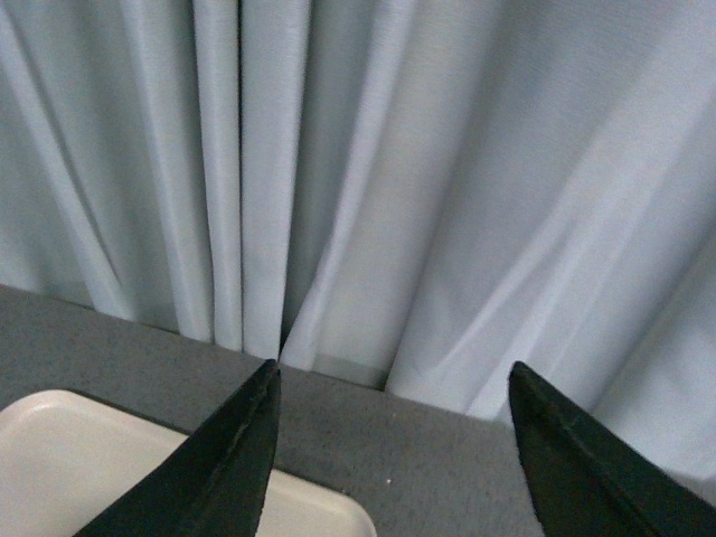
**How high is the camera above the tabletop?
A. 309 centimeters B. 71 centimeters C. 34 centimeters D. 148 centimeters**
C.

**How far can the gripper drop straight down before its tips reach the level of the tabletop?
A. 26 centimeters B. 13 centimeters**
A.

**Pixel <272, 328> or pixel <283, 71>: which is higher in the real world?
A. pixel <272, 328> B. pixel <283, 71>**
B.

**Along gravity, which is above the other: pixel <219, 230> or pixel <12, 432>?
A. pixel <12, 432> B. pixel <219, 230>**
B.

